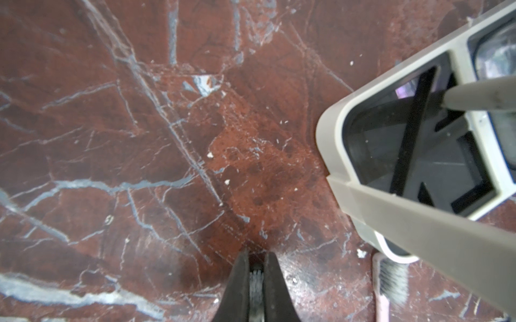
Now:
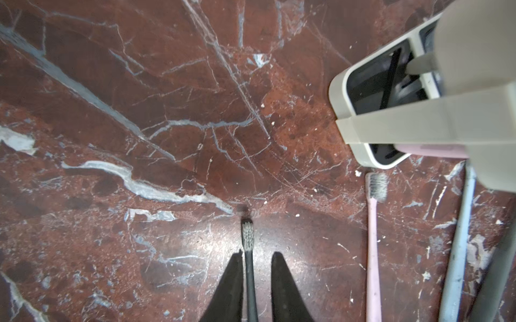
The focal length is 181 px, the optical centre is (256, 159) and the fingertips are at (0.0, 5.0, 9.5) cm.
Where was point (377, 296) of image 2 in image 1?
out of view
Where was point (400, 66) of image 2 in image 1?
[433, 96]
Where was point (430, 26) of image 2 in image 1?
[489, 30]
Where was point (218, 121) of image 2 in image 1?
[137, 181]
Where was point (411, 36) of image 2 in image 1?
[454, 48]
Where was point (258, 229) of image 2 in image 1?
out of view
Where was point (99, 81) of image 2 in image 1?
out of view
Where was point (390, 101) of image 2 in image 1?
[415, 152]
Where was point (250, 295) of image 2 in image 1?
out of view
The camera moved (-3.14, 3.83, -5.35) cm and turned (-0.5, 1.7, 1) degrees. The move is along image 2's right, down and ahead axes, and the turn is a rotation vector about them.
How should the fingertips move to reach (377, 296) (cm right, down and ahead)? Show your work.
Same point in image 1: out of view, so can't triangulate
Depth by eye ~ 16.7 cm
Right of the camera ~ 11.1 cm
Down from the camera ~ 11.8 cm
Offset = (right, down, depth) - fingertips = (11.1, 11.8, 16.7) - (0.0, 5.0, 9.5) = (11.1, 6.8, 7.2) cm
Between the fingers? no
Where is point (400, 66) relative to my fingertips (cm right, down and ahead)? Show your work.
Same point in image 1: (433, 96)
Lens distortion: small, but non-square pixels can throw off triangulation
Depth by eye ~ 14.1 cm
Right of the camera ~ 11.2 cm
Down from the camera ~ -6.9 cm
Offset = (right, down, depth) - fingertips = (11.2, -6.9, 14.1) - (0.0, 5.0, 9.5) = (11.2, -11.9, 4.6) cm
Between the fingers? no
